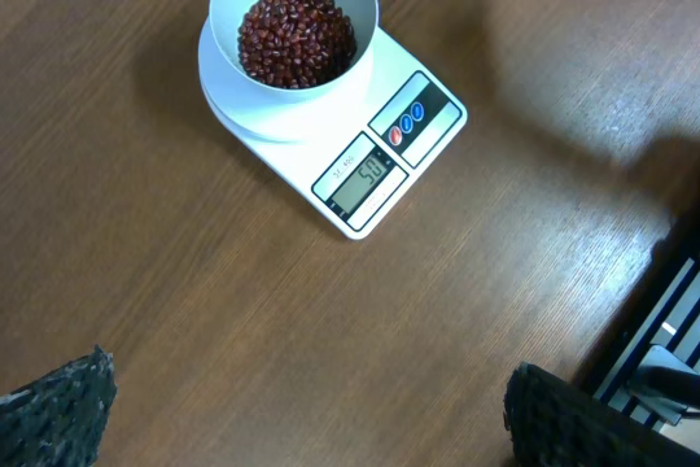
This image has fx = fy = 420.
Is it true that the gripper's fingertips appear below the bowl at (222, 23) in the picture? Yes.
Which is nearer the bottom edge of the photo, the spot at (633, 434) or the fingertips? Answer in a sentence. The spot at (633, 434) is closer to the bottom edge than the fingertips.
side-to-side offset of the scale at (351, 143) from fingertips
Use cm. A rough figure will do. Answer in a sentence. The left/right gap between the gripper fingers and the scale at (351, 143) measures 3 centimetres to the right.
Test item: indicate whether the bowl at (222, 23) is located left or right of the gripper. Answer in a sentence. For alignment with the bowl at (222, 23), the direction of travel is left.
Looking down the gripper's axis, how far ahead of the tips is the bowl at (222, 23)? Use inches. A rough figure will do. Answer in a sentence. The forward distance from the fingertips along the gripper's pointing direction to the bowl at (222, 23) is 11 inches.
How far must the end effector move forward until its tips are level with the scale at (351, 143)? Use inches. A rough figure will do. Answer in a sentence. The gripper's remaining advance to be level with the scale at (351, 143) is 11 inches.
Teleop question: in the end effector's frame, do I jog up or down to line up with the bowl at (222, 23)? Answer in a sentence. In gripper coordinates, the vertical direction toward the bowl at (222, 23) is up.
